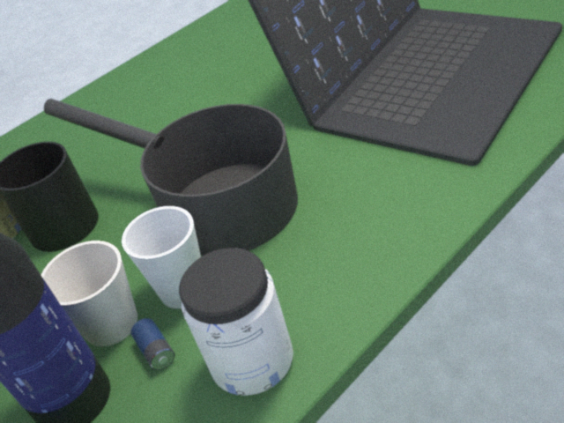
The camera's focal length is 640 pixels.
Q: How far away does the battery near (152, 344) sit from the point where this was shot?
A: roughly 61.9 centimeters
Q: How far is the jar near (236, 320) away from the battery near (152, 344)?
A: roughly 14.2 centimeters
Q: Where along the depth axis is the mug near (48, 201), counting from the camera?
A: roughly 74.2 centimeters
